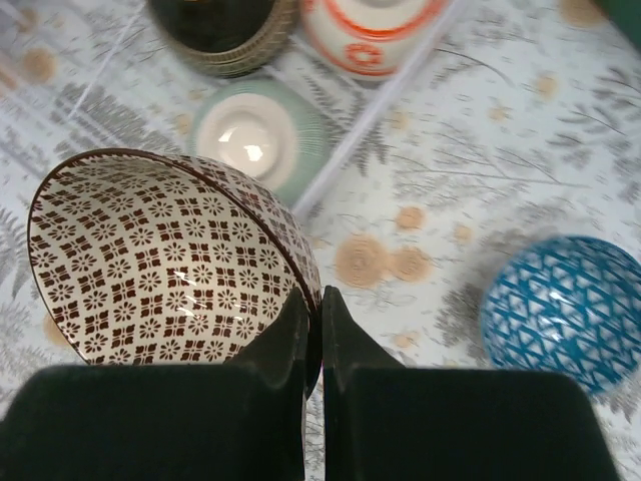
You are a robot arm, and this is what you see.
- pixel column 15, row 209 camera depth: 14.3 inches
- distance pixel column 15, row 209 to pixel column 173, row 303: 11.5 inches
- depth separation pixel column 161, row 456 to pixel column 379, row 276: 12.1 inches
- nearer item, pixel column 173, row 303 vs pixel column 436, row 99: pixel column 173, row 303
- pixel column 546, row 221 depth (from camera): 12.5 inches
